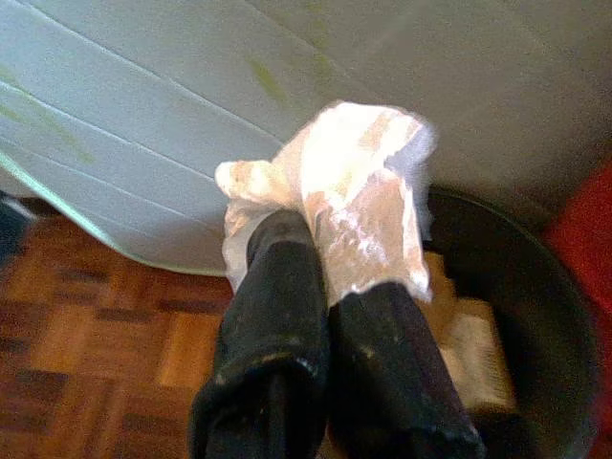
Between the spot at pixel (366, 156) and the crumpled plastic wrapper seen at (355, 192), the distance is 1.4 centimetres.
The camera is separated from the spot at pixel (319, 229) by 7.6 centimetres.
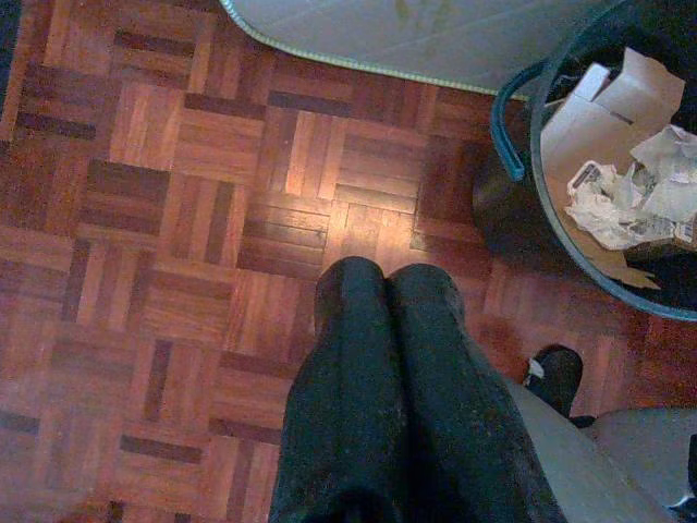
Between the bin seen at (545, 207) and the spot at pixel (437, 315), the distance is 32.0 centimetres.
The camera is separated from the spot at pixel (258, 387) by 64.2 centimetres.
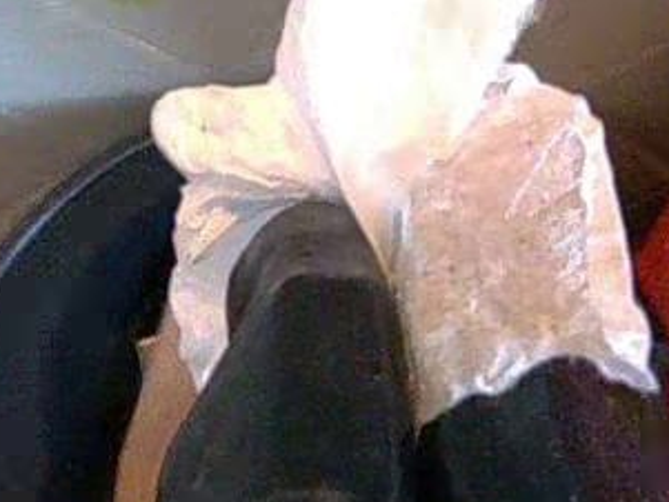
Between the spot at pixel (270, 169) and the crumpled white tissue seen at (390, 134), the distance is 1.6 centimetres.
The camera is separated from the crumpled white tissue seen at (390, 134) by 9.4 centimetres.
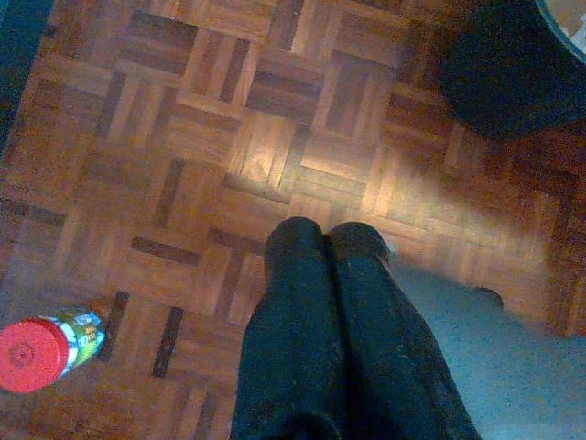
Between the spot at pixel (267, 28) and the red cap seen at (41, 350), the distance is 62.3 centimetres.
The camera is separated from the spot at pixel (344, 166) by 64.8 centimetres.
